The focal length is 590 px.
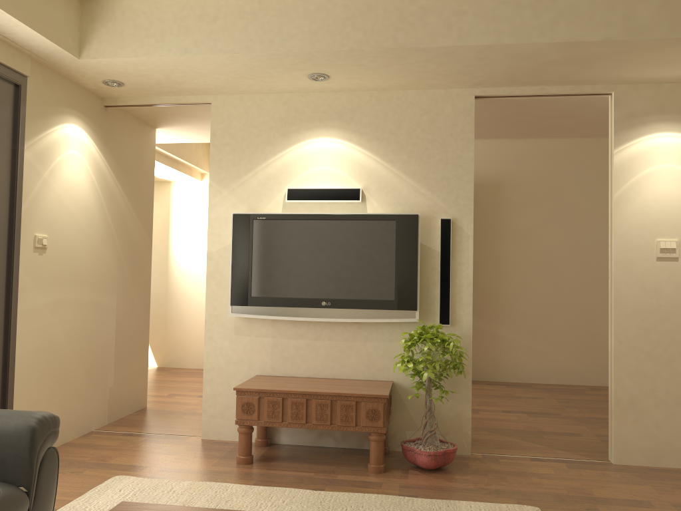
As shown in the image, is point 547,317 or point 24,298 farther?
point 547,317

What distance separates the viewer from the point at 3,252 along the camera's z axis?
3.62m

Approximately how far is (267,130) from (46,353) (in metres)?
2.20

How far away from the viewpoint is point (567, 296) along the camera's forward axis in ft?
23.5

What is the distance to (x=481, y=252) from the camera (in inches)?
289

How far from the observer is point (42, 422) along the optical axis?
235 cm

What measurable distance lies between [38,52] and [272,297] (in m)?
2.19

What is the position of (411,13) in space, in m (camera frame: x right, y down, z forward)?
(0.42, -1.45, 3.53)

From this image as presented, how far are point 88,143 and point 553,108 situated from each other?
11.9 ft

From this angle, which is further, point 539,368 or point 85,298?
point 539,368

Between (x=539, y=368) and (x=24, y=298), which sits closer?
(x=24, y=298)

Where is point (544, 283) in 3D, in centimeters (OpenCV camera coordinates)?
(250, 35, 722)

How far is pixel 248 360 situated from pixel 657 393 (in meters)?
2.85

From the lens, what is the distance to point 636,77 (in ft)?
12.9

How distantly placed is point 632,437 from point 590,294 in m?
3.42

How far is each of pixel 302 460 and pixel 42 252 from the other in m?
2.23

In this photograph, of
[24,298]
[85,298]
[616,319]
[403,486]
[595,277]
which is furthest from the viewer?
[595,277]

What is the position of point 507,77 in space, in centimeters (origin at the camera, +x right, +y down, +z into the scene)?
(113, -121, 400)

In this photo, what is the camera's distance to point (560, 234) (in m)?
7.22

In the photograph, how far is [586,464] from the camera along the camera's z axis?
3968 mm

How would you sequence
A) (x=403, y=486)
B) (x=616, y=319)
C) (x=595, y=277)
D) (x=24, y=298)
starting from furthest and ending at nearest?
(x=595, y=277)
(x=616, y=319)
(x=24, y=298)
(x=403, y=486)

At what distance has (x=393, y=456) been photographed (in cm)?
408

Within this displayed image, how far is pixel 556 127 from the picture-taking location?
524 cm
